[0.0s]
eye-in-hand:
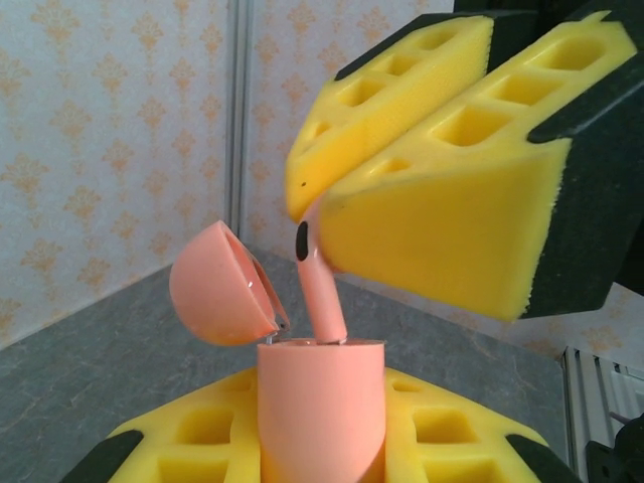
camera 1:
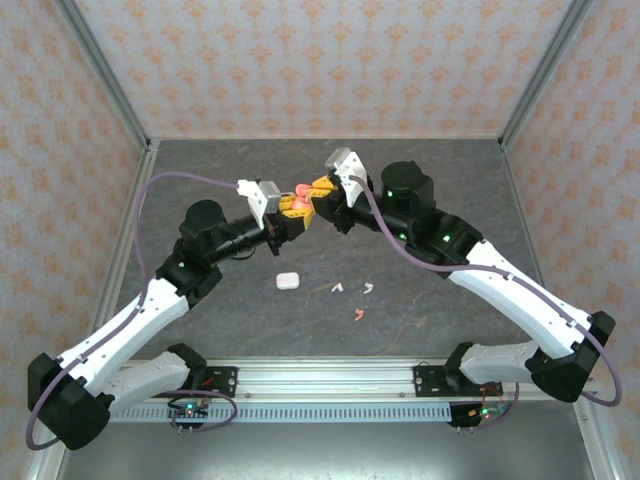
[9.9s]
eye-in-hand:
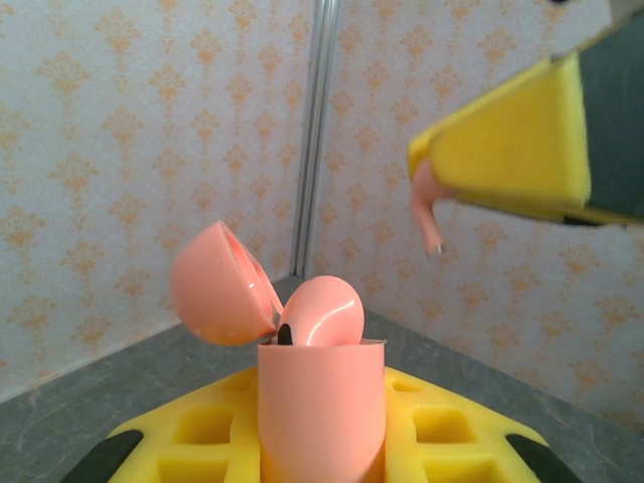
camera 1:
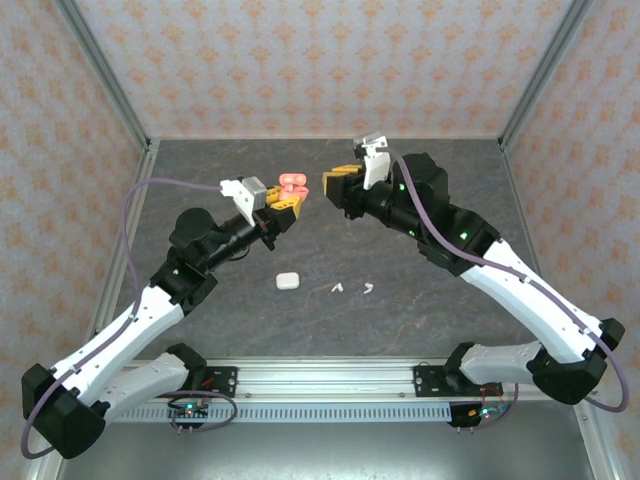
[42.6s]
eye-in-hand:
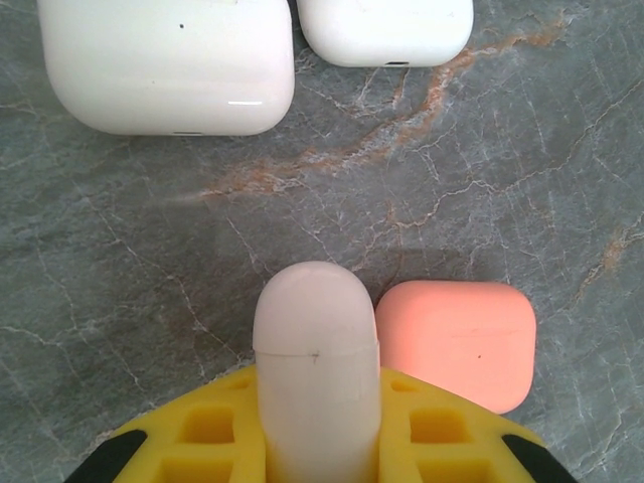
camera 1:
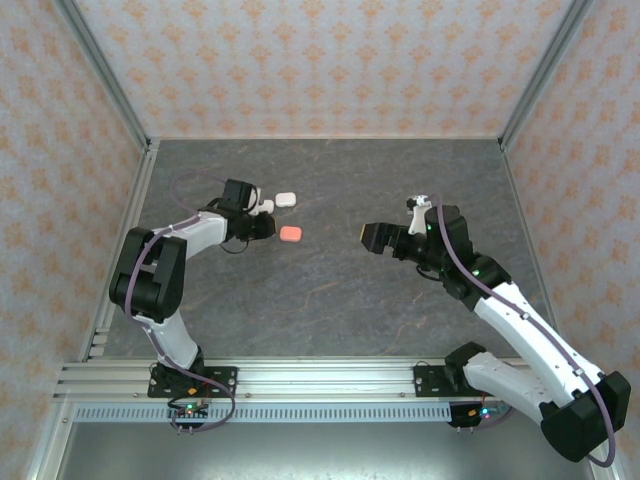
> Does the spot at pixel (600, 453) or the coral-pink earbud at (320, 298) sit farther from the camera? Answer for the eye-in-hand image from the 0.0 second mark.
the spot at pixel (600, 453)
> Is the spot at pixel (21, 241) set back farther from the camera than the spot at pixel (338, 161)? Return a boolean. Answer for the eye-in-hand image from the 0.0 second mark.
true
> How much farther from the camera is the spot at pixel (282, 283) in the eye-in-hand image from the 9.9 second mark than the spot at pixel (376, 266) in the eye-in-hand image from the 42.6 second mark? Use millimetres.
779 mm
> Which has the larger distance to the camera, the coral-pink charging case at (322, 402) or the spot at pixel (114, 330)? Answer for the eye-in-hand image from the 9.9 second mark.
the spot at pixel (114, 330)
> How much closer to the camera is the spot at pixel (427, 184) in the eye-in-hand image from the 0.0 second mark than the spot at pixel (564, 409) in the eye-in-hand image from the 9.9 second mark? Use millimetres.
561 mm
